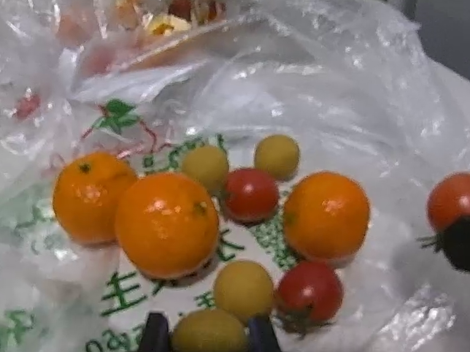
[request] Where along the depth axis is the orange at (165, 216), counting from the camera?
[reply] About 14 cm.
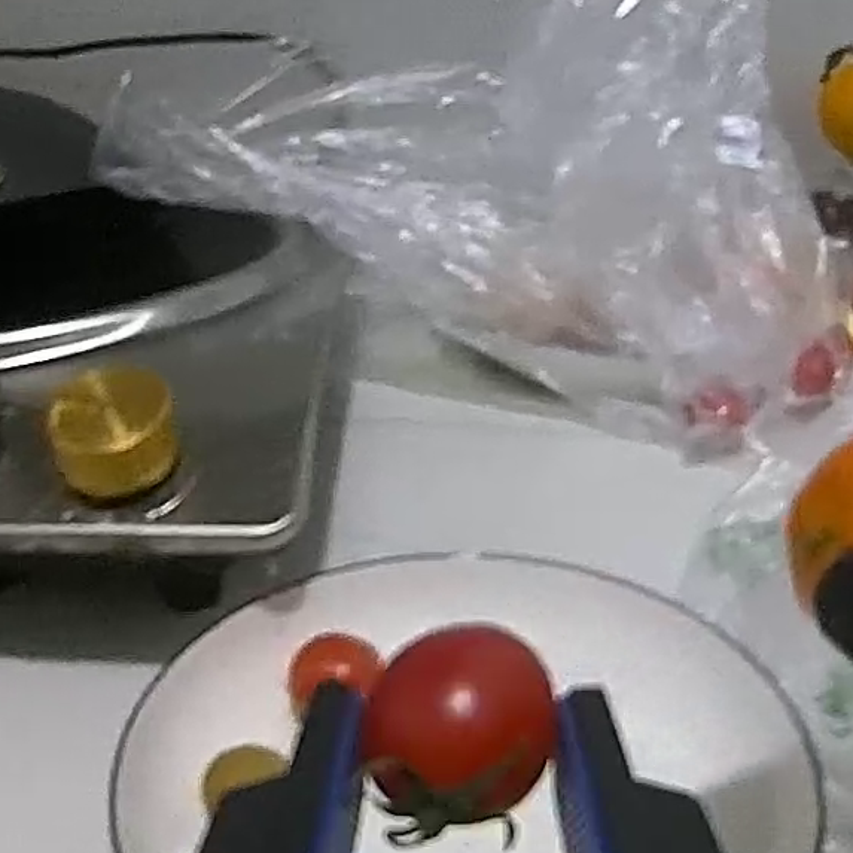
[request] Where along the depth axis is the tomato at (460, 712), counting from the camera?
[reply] About 11 cm.
